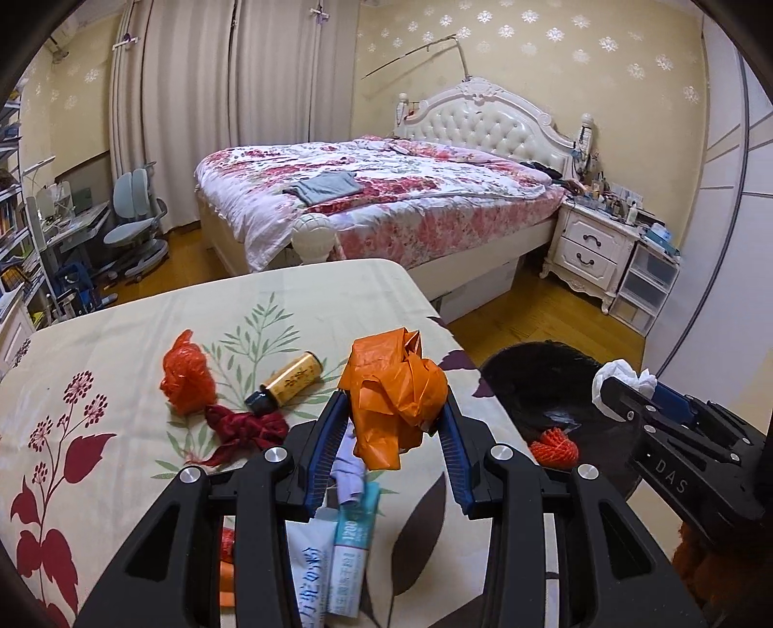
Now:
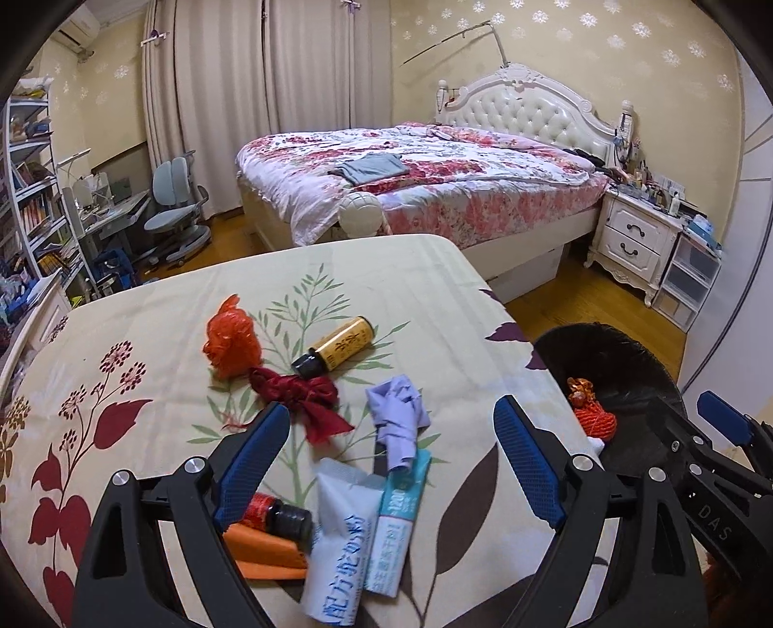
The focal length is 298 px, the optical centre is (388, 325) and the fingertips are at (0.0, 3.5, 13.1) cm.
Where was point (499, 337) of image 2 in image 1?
[446, 366]
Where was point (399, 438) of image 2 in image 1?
[347, 473]
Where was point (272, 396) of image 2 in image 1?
[227, 433]
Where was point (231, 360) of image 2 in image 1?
[187, 397]
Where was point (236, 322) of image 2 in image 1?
[190, 360]
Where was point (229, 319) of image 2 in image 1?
[183, 357]
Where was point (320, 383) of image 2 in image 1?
[272, 420]
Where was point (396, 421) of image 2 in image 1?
[344, 458]
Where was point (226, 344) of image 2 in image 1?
[181, 382]
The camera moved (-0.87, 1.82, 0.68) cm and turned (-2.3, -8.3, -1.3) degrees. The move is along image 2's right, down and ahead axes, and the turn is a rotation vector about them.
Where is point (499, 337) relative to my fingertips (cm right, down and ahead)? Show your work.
Same point in image 1: (446, 366)
Lens distortion: small
With the camera's turn undone = (446, 366) rotated by (2.3, 8.3, 1.3) degrees = (491, 357)
Disparity in y = 357 − 337 = 20 px
Pixels from centre = 357 − 325 = 32 px
Depth = (focal length × move down − pixels from centre × move ahead) ÷ disparity = (298 × 1.82 − 32 × 0.68) ÷ 20 = (542.36 − 21.76) ÷ 20 = 520.6 ÷ 20 = 26.0 cm
Right of the camera ≈ 10.3 cm
Down from the camera ≈ 1.2 cm
From the fingertips = (right, down, depth) − fingertips = (10.3, 1.2, 26.0) − (0.0, 3.5, 13.1) = (10.3, -2.3, 12.9) cm
Is that point where the fingertips would close? no
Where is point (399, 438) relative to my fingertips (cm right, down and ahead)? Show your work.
Same point in image 1: (347, 473)
Lens distortion: too large to triangulate
Depth by eye ≈ 16.1 cm
Right of the camera ≈ 0.6 cm
Down from the camera ≈ 6.5 cm
From the fingertips = (right, down, depth) − fingertips = (0.6, 6.5, 16.1) − (0.0, 3.5, 13.1) = (0.6, 3.0, 3.0) cm
Is that point where the fingertips would close? no
